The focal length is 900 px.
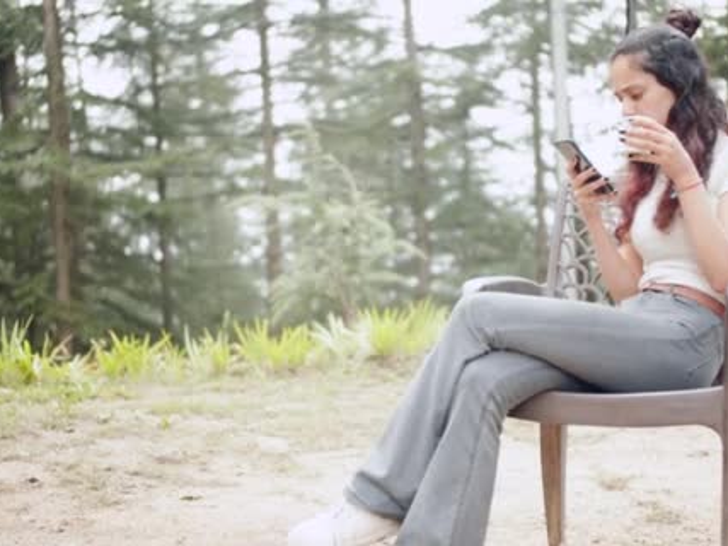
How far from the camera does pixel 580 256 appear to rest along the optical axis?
88.6 inches

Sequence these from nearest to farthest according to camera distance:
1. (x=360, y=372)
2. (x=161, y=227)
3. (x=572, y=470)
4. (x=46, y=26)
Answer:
(x=572, y=470)
(x=360, y=372)
(x=46, y=26)
(x=161, y=227)

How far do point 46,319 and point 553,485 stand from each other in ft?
28.3

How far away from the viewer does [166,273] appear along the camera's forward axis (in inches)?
494

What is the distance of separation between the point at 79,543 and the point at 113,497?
1.42ft

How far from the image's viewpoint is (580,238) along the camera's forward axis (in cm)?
225

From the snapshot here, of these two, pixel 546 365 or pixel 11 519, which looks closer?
pixel 546 365

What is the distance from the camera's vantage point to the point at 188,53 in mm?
12457

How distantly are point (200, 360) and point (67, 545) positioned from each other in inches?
114

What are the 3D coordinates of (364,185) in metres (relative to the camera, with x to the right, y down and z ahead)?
(0.00, -0.87, 8.95)

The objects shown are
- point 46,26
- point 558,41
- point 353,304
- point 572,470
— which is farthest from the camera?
point 46,26

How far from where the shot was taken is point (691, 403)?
4.72 ft

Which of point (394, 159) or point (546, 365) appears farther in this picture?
point (394, 159)

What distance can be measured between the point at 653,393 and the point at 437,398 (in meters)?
0.37

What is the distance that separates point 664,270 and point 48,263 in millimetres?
11073

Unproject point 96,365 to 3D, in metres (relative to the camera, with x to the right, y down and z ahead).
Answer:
(-1.56, 0.54, 5.32)

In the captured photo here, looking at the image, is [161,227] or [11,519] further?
[161,227]

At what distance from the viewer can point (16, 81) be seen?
10563 mm

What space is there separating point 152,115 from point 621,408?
11541 mm

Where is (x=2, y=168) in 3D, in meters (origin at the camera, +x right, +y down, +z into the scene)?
(-3.86, -1.12, 9.77)

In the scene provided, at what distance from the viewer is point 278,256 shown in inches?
427

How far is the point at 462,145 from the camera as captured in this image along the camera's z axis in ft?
44.8

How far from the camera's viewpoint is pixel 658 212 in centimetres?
175
